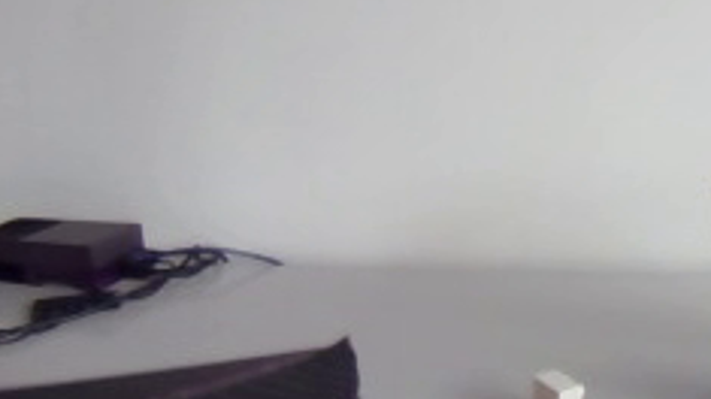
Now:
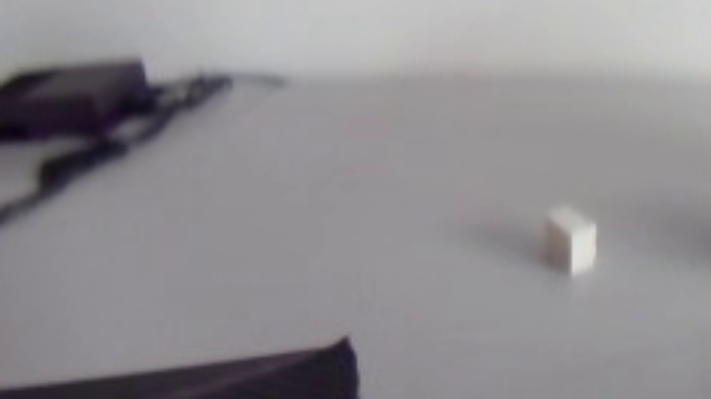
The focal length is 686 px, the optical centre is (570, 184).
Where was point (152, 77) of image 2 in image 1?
[150, 243]
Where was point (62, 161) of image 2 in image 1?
[54, 302]
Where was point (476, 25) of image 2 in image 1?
[466, 214]
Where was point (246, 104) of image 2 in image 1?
[240, 279]
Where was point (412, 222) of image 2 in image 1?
[400, 386]
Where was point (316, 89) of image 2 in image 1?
[308, 269]
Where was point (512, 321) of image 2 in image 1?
out of view
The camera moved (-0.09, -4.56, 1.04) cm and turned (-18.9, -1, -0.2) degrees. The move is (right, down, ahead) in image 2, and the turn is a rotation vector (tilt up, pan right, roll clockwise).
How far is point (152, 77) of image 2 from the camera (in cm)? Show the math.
Match in image 1: (150, 243)
Lens distortion: too large to triangulate
Depth: about 78.4 cm
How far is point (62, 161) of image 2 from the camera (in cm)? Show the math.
Match in image 1: (54, 302)
Lens distortion: too large to triangulate
Depth: about 58.7 cm
